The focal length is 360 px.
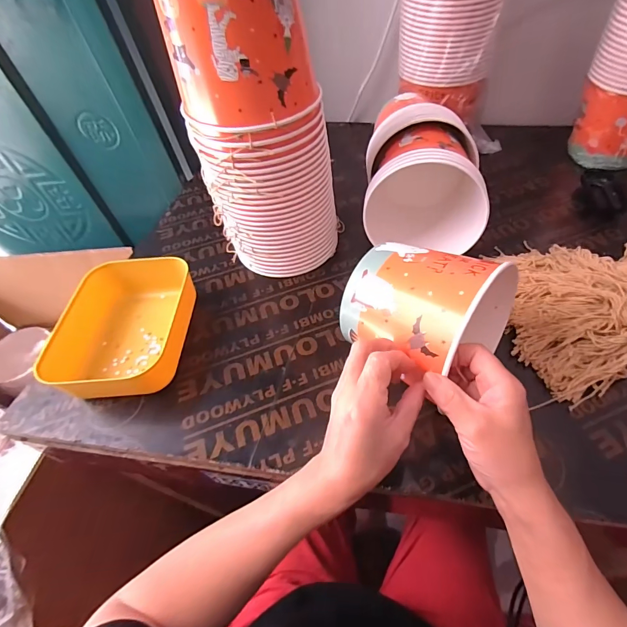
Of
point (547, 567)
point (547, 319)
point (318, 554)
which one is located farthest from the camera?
point (318, 554)

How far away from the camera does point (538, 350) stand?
40.5 centimetres

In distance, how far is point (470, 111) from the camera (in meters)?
0.658

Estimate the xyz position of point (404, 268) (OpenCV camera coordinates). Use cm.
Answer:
(9.1, -4.5, 34.8)

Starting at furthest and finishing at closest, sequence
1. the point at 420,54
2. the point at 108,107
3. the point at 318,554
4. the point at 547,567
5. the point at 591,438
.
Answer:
the point at 108,107 > the point at 420,54 > the point at 318,554 > the point at 591,438 > the point at 547,567

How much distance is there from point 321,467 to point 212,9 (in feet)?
1.329

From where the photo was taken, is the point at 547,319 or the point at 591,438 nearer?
the point at 591,438

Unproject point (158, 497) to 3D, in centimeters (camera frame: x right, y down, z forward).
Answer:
(-32.7, 40.0, 84.1)

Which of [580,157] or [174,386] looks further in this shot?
[580,157]

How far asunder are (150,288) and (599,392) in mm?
603

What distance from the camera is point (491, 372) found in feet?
0.928

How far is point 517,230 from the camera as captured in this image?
0.552 metres

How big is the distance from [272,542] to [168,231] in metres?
0.537

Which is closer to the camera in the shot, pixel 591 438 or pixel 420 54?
pixel 591 438

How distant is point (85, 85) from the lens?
0.672 m

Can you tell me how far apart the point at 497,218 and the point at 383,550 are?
0.665 m

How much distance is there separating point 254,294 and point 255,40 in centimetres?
30.5

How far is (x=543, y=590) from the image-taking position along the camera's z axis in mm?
260

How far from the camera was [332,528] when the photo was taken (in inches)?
23.31

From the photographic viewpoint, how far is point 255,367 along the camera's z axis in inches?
18.56

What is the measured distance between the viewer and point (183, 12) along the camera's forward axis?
13.29 inches

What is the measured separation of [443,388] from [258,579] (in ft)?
0.723

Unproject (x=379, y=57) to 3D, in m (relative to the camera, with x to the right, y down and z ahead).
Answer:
(0.143, -0.535, 0.748)
